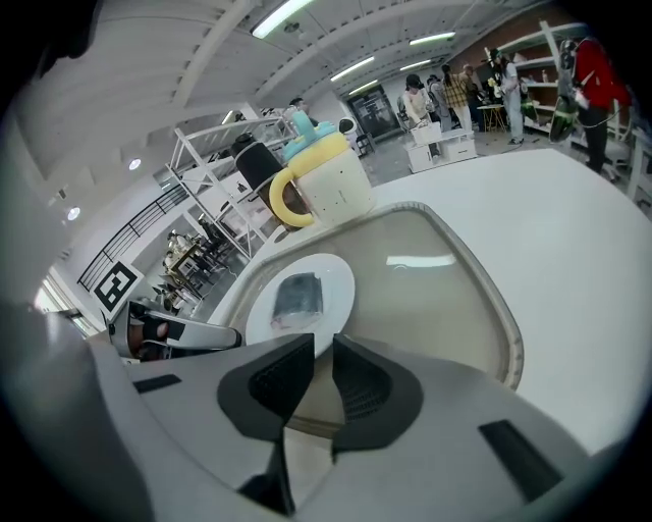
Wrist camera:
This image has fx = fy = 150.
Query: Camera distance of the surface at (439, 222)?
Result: That's 15.5 centimeters.
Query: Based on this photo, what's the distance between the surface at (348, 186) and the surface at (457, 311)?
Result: The distance is about 21.6 centimeters.
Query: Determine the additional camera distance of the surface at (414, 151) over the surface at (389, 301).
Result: Looks like 149.8 centimeters.
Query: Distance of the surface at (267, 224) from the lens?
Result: Depth: 184.1 centimeters.
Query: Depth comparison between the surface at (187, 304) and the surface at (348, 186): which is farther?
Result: My answer is the surface at (187, 304).
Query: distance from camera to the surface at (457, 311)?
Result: Maybe 8.9 centimeters.
